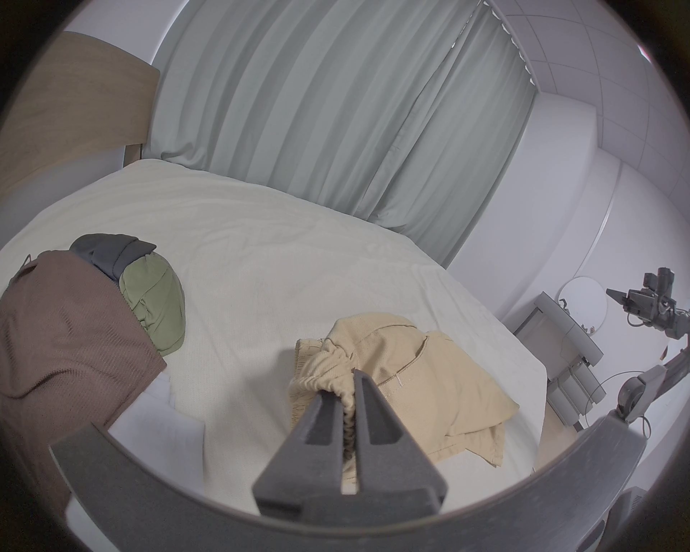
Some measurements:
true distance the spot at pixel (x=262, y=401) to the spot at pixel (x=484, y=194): 2.28 m
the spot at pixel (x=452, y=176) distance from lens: 1.33 m
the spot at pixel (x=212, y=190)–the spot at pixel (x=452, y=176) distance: 1.69 m
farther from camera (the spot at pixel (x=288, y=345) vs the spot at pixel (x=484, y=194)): The spot at pixel (x=484, y=194)
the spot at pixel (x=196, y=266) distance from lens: 0.28 m
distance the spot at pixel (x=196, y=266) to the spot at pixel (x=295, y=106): 1.01 m
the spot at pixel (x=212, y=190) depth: 0.57 m
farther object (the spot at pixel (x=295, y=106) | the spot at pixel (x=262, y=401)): The spot at pixel (x=295, y=106)
